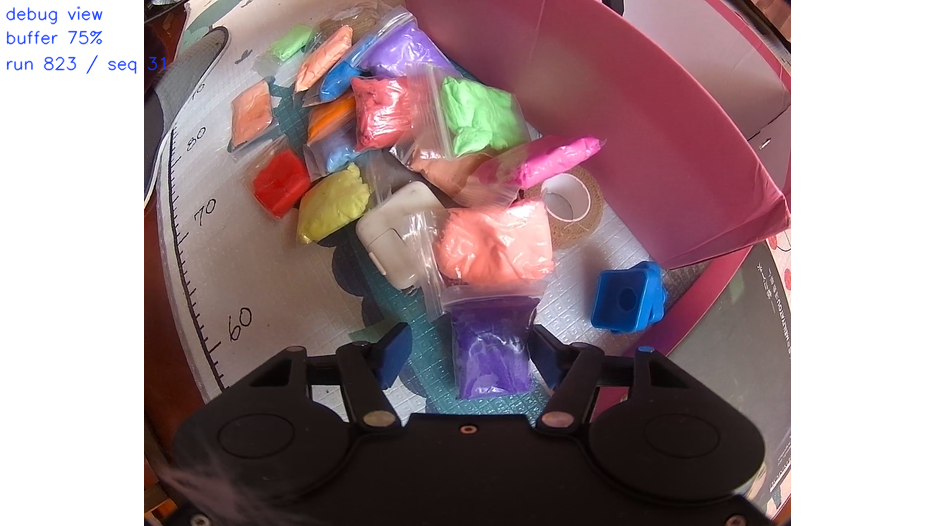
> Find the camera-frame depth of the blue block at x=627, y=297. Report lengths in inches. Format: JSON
{"answer_in": 5.5}
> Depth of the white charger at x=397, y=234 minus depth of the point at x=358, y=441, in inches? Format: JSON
{"answer_in": 3.6}
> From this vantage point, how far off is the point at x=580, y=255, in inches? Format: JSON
{"answer_in": 6.7}
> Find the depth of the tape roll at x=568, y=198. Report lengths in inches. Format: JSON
{"answer_in": 6.2}
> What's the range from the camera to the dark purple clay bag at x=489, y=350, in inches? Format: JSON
{"answer_in": 5.4}
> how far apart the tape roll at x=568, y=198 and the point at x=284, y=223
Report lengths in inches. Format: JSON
{"answer_in": 7.0}
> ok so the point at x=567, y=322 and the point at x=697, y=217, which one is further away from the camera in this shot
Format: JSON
{"answer": "point at x=567, y=322"}
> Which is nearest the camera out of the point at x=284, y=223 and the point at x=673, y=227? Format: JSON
{"answer": "point at x=673, y=227"}
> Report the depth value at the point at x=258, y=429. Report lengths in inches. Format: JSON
{"answer_in": 1.7}
